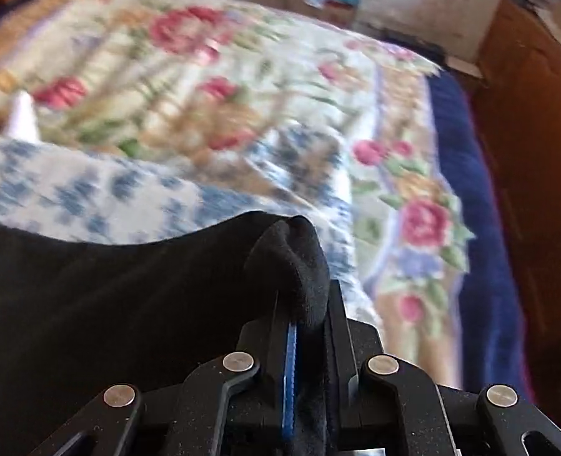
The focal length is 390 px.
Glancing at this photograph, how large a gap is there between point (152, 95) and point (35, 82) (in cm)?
30.4

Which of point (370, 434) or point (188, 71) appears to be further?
point (188, 71)

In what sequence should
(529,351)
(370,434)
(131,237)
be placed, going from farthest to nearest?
1. (529,351)
2. (131,237)
3. (370,434)

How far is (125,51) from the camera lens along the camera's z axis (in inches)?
32.94

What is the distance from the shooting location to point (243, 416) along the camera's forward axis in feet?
0.238

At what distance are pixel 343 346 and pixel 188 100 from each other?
0.758 meters

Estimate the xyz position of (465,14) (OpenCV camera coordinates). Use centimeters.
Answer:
(91.1, -104.5, 153.7)

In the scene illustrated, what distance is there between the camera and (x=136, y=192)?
0.885ft

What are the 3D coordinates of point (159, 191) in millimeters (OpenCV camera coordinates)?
(-89, -26, 275)

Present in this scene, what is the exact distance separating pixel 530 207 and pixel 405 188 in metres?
0.810

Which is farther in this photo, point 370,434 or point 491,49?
point 491,49

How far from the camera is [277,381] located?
0.080 m

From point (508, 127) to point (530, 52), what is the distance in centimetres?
34.7

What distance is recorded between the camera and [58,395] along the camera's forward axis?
157 mm

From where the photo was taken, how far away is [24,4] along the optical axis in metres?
0.859

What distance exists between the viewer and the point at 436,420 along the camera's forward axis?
0.062 metres

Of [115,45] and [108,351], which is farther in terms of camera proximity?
[115,45]

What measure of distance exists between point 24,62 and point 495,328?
1.142 meters

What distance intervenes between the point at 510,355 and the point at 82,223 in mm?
611

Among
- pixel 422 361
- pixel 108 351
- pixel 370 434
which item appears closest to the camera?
pixel 370 434

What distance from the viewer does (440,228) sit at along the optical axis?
674 millimetres

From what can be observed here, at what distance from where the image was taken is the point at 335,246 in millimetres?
273

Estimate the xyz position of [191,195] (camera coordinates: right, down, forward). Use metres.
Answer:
(-0.065, -0.023, 0.277)
